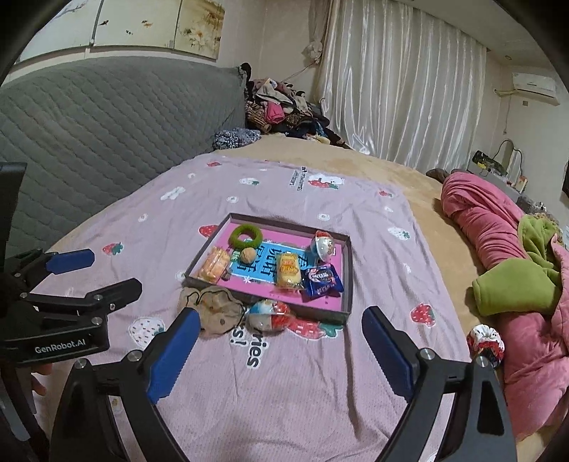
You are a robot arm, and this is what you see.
**Does the tray sit beyond the 90cm mark from the camera? Format: JSON**
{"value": false}

**So is the spot at pixel (283,337) further from the camera than 64cm, would you say? Format: JSON**
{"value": false}

